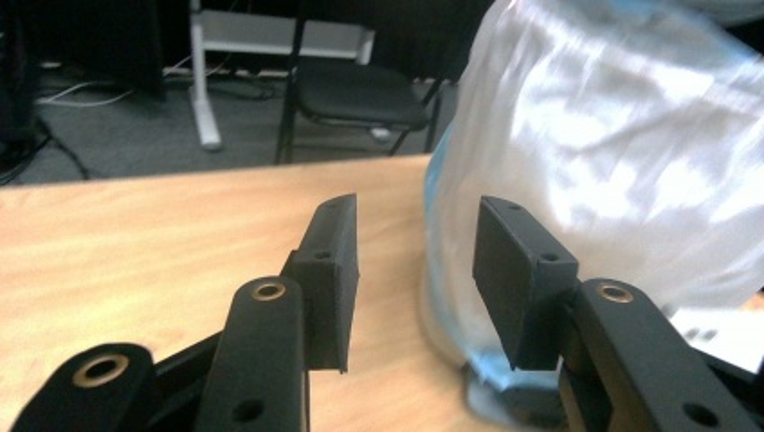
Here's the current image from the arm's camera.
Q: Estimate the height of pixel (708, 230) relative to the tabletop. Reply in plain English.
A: Measured up from the tabletop, pixel (708, 230) is at 19.5 centimetres.
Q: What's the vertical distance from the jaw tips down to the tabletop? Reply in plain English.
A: The fingertips are 19.6 centimetres off the tabletop.
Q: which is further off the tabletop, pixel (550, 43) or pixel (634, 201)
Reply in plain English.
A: The one that's higher is pixel (550, 43).
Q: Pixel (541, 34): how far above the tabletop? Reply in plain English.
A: Measured up from the tabletop, pixel (541, 34) is at 24.0 centimetres.
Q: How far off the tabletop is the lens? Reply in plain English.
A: The camera is 26.9 centimetres above the tabletop.
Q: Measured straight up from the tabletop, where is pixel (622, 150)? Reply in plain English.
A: Relative to the tabletop, the height of pixel (622, 150) is 21.3 centimetres.
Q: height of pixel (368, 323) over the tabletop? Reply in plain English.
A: Measured up from the tabletop, pixel (368, 323) is at 0.0 centimetres.
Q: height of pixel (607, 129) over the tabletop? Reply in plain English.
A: Relative to the tabletop, the height of pixel (607, 129) is 21.8 centimetres.
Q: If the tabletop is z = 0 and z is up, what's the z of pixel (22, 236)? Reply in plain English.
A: Measured up from the tabletop, pixel (22, 236) is at 0.0 centimetres.
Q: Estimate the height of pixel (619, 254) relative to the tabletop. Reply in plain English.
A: Measured up from the tabletop, pixel (619, 254) is at 17.5 centimetres.
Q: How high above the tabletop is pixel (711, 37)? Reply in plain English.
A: Relative to the tabletop, the height of pixel (711, 37) is 24.7 centimetres.
